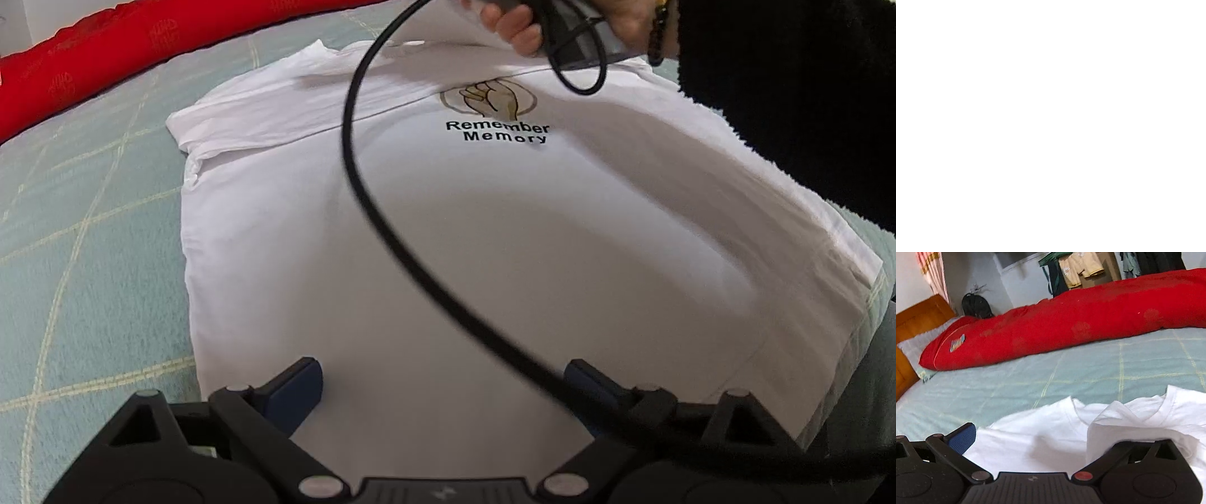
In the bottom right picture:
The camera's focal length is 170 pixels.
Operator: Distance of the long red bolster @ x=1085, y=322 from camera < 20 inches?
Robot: yes
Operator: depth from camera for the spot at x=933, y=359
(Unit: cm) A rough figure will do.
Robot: Around 83 centimeters.
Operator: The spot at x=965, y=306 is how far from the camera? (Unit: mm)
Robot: I'd estimate 1505 millimeters.
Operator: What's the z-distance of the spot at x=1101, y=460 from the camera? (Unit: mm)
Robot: Looks like 69 millimeters.
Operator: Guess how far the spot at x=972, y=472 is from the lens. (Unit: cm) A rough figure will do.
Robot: Roughly 6 centimeters.
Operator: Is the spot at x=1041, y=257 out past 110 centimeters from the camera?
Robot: yes
